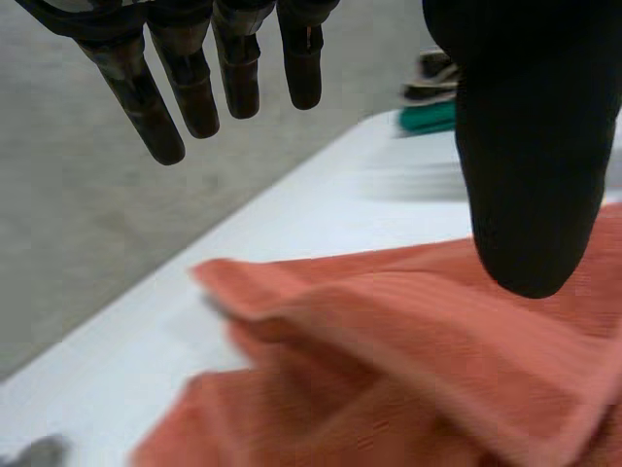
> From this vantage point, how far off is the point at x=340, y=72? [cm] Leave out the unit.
87.4
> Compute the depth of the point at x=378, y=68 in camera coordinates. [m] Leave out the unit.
0.951
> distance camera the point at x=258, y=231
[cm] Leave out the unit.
58.4
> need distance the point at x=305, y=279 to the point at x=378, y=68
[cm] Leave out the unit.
75.7
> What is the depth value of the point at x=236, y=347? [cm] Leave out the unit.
34.5
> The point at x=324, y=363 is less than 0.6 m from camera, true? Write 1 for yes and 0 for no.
1
